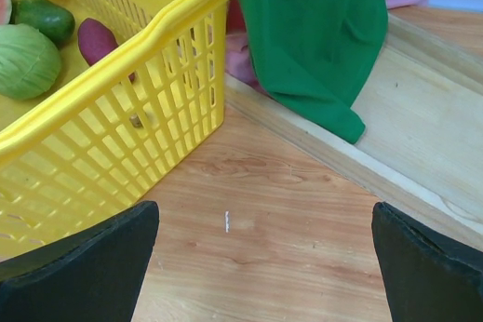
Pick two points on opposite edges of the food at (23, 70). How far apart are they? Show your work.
True size ≈ 9.5 cm
Edges: (23, 24), (23, 99)
Size in the image = 99 − 24 = 75 px
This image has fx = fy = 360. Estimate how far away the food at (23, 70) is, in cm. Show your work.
Depth = focal length × true size / size in the image = 360 × 9.5 / 75 = 45.6 cm
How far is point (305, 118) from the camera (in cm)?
43.6
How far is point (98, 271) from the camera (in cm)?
10.1
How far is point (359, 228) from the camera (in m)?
0.43
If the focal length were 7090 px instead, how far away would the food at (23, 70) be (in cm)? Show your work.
Depth = focal length × true size / size in the image = 7090 × 9.5 / 75 = 898.1 cm
